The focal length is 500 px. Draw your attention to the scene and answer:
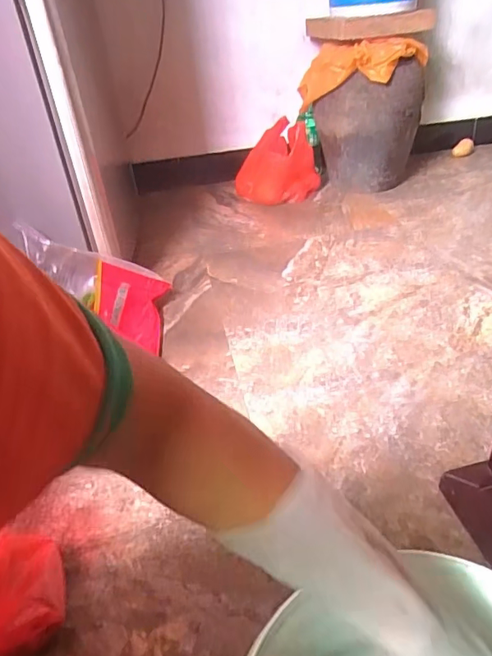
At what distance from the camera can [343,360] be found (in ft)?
3.263

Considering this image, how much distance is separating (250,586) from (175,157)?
1.541 meters

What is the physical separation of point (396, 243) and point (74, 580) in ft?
3.611

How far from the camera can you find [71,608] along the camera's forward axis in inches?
25.35

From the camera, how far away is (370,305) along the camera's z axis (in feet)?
3.753

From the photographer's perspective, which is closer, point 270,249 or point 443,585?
point 443,585

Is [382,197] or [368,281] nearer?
[368,281]

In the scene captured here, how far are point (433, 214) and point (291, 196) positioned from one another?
46.0 centimetres

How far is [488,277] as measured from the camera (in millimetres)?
1195

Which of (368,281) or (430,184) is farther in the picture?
(430,184)

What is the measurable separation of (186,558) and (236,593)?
86 millimetres

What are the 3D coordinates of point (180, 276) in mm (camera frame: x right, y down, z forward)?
(-175, -139, 1347)

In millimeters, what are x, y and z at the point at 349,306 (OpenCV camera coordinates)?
(237, -50, 1147)

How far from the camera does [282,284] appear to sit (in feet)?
4.123

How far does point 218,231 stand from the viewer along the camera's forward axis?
1.554 meters

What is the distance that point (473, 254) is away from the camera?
1.279 meters

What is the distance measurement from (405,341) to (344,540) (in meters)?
0.775

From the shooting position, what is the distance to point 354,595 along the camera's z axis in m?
0.317

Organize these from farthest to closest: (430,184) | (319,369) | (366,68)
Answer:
(430,184) → (366,68) → (319,369)

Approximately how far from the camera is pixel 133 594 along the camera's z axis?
25.84 inches

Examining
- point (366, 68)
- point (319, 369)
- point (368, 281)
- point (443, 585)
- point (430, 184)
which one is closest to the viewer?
point (443, 585)

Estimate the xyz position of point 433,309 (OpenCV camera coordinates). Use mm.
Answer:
(418, -43, 1114)

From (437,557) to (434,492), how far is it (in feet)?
1.204
